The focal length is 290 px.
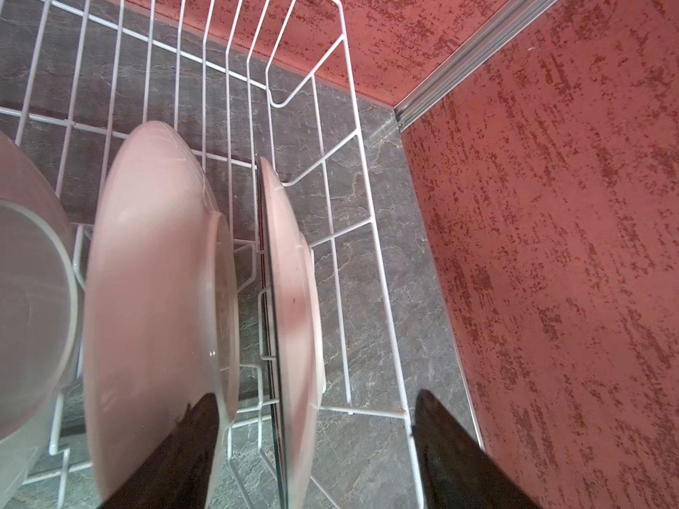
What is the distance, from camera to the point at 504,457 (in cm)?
49.0

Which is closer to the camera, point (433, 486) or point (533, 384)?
point (433, 486)

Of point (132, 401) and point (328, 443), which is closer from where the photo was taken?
point (132, 401)

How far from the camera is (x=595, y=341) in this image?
0.402 meters

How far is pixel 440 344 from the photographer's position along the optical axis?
0.445 m

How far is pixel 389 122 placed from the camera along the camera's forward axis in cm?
52.7

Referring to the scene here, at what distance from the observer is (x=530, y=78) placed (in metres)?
0.447

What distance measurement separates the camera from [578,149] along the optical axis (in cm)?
40.8

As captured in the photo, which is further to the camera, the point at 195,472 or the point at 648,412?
the point at 648,412

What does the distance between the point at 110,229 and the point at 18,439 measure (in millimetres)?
132

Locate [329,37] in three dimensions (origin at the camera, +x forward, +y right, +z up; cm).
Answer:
(40.8, -1.7, 29.3)

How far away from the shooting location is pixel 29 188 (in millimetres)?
141

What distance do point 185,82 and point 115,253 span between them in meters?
0.299

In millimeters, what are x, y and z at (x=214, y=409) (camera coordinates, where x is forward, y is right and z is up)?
(89, -41, -46)

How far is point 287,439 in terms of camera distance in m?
0.099

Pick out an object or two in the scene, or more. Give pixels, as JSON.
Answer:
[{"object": "end plate", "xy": [293, 286]}]

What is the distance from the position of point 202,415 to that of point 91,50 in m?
0.340

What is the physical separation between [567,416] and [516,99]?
0.433 meters
